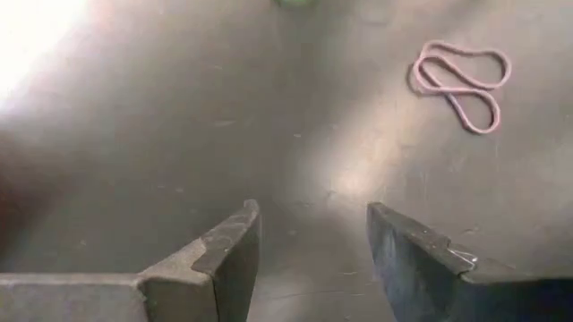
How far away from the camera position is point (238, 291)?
75mm

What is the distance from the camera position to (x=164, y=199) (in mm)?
181

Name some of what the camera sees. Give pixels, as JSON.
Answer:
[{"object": "pale band", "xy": [461, 76]}]

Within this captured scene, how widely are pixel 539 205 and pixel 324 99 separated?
0.569ft

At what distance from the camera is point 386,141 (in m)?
0.20

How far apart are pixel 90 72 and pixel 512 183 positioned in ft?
0.98

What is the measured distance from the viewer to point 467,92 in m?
0.21

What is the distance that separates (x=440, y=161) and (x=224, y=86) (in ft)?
0.52

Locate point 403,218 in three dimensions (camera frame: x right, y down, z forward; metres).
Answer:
(0.036, 0.017, 0.091)

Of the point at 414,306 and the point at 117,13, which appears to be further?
the point at 117,13

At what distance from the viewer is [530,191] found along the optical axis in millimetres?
208

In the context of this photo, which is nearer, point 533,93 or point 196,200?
point 196,200

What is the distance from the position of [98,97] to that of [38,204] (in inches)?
2.92

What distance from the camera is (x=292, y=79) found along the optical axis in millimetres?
198

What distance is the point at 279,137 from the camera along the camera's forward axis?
0.19m

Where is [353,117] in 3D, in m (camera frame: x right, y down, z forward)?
(0.044, -0.032, 0.199)

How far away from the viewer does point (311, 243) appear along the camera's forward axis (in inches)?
7.39
